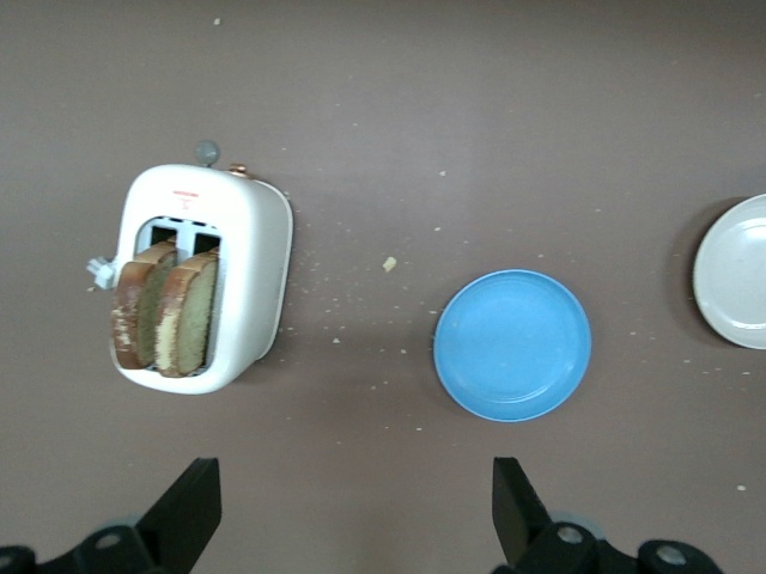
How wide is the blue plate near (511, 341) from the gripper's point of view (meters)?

about 0.200 meters

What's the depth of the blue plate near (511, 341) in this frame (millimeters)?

about 605 millimeters

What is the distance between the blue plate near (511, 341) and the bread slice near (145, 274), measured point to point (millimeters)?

about 433 millimeters

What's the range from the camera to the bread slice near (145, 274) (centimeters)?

about 38.6 centimeters

